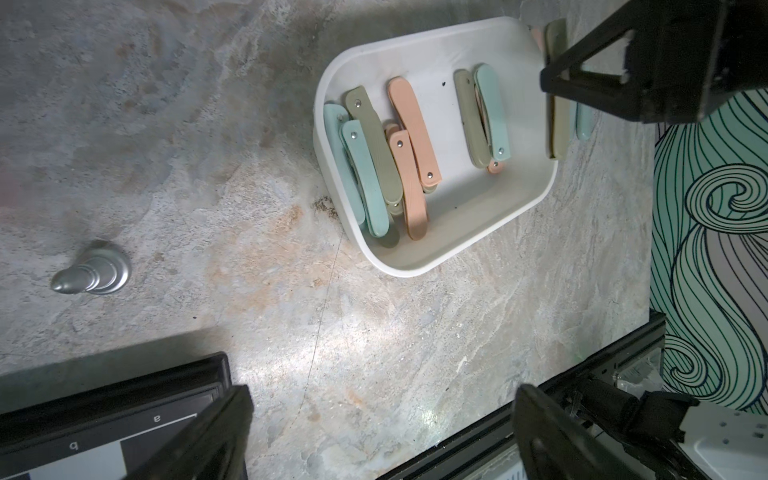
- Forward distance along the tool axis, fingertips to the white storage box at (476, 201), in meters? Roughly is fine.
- Around 0.24 meters forward.
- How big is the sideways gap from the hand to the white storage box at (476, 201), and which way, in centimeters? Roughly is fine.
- 11 centimeters right, approximately.
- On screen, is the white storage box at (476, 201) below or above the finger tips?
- The white storage box at (476, 201) appears above the finger tips in the camera image.
